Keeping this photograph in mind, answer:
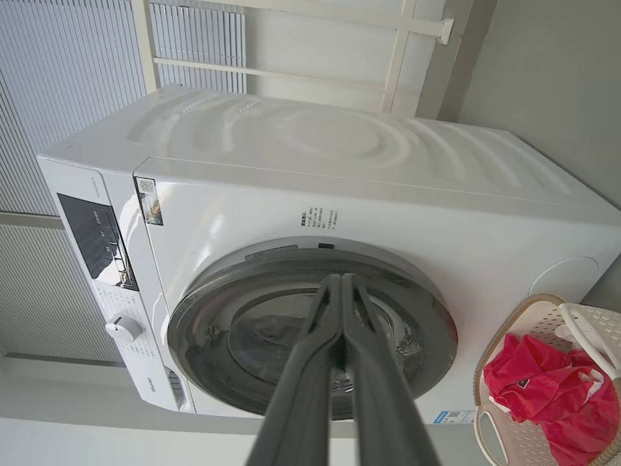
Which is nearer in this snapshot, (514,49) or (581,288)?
(581,288)

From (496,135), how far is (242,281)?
663 millimetres

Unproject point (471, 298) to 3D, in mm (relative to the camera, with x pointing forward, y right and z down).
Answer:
(471, 248, 101)

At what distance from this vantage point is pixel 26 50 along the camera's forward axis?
102.6cm

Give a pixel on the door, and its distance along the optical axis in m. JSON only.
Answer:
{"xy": [203, 325], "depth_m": 0.467}

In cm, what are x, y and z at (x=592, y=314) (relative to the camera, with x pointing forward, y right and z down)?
(39.1, 37.9, 10.8)

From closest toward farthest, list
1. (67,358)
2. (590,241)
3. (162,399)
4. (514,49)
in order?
(590,241) < (162,399) < (514,49) < (67,358)

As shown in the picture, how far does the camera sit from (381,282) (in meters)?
0.422

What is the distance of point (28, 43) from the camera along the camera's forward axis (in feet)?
3.337

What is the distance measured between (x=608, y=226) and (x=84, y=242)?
2.409 ft

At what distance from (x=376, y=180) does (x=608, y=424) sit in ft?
1.491

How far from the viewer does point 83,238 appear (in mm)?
457

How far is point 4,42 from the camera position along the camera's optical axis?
39.92 inches

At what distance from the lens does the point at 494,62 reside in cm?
86.4

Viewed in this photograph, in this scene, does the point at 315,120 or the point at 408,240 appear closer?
the point at 408,240

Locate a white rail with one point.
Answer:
[289,76]

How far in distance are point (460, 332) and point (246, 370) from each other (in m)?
0.378

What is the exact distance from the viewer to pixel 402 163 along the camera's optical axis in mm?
510

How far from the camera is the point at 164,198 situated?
411mm
